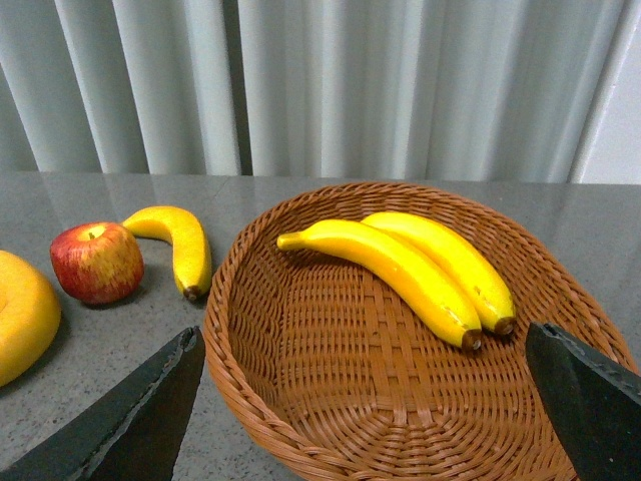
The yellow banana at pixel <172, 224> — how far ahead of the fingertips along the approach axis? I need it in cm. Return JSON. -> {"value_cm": 30.1}
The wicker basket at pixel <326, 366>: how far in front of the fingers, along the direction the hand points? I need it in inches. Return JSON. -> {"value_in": 4.9}
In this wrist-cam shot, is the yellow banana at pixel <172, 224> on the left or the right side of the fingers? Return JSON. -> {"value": "left"}
